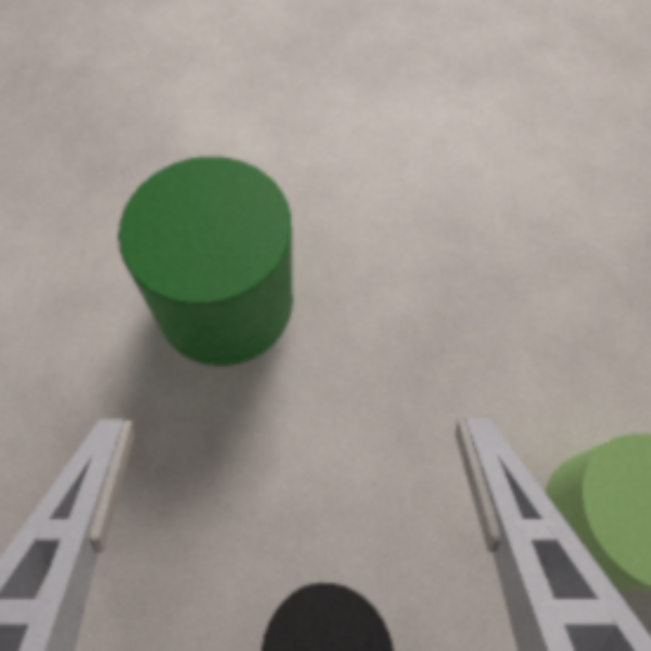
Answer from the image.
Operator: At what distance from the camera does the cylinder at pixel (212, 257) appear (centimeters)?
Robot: 16.0 centimeters
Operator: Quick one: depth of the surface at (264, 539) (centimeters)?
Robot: 18.6 centimeters
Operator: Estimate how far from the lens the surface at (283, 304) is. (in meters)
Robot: 0.188 meters
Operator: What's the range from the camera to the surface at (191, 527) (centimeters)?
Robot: 18.6 centimeters
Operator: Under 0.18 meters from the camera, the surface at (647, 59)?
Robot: nope
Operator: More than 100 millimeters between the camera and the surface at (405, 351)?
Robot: yep
